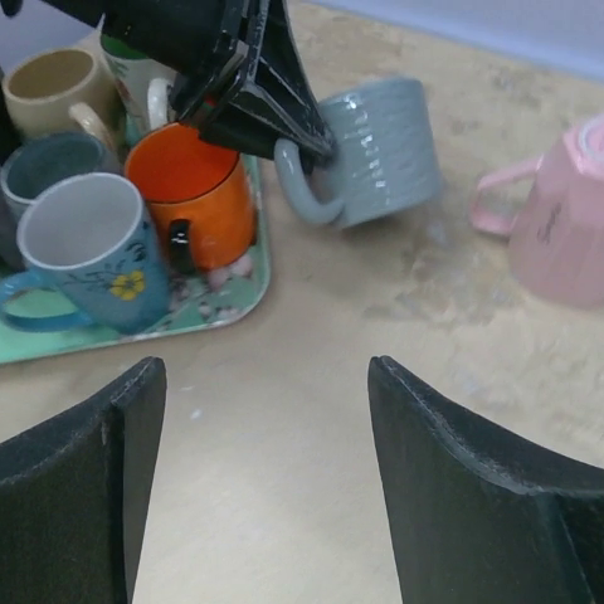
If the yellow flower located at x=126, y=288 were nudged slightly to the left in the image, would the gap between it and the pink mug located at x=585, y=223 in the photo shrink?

no

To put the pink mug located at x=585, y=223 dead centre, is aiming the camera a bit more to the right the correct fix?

yes

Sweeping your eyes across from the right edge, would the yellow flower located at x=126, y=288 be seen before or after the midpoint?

after

